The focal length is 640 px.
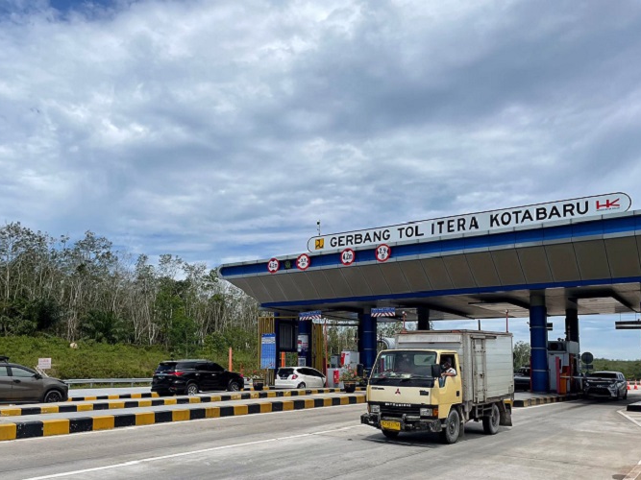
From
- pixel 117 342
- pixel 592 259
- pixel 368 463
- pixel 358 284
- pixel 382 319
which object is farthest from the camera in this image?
pixel 117 342

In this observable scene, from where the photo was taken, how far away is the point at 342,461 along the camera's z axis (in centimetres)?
1051

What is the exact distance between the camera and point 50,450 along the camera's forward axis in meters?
11.1

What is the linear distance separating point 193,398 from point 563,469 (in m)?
16.0

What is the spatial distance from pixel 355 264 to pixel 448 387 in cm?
1897

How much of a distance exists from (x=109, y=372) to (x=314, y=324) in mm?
13630

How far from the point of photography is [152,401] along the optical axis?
2177cm

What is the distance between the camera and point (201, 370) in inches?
1056

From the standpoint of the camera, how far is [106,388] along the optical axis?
34.7 m

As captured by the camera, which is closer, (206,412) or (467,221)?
(206,412)

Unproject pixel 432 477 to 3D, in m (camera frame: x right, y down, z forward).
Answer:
(1.62, 3.43, 9.34)

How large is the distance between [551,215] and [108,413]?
1901cm

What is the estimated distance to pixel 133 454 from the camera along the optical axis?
35.4 ft

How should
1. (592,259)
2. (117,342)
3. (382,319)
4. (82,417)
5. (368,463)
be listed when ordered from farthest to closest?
(117,342) > (382,319) > (592,259) > (82,417) > (368,463)

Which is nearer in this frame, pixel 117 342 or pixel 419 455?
pixel 419 455

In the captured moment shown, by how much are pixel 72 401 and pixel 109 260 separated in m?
52.6

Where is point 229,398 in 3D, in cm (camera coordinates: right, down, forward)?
(-358, 623, 2508)

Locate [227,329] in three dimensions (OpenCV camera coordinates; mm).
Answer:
(-11384, 10975, 78159)

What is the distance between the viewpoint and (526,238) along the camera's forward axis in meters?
27.0

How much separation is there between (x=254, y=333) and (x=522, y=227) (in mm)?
50994

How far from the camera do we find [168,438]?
13136 millimetres

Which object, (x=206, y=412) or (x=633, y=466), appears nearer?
(x=633, y=466)

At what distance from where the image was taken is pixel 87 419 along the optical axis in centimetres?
1410
